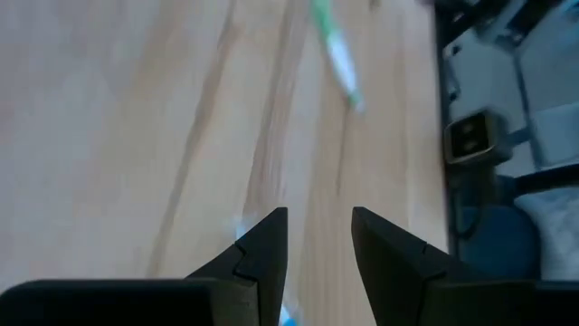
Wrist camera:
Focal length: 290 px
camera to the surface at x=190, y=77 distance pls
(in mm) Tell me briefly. From where the picture was taken, the surface at x=190, y=77 is about 217mm away.
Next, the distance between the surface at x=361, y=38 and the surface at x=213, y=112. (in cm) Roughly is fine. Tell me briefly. Taking depth into account, the surface at x=361, y=38 and the surface at x=213, y=112 are 18cm apart.
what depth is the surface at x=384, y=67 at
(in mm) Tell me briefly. The camera sees the surface at x=384, y=67 at a depth of 302mm.
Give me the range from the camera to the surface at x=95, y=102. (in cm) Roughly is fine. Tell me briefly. Along the camera's viewing axis, the surface at x=95, y=102 is 19cm out.
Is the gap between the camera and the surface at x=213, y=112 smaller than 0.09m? no
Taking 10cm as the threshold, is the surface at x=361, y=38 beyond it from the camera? yes
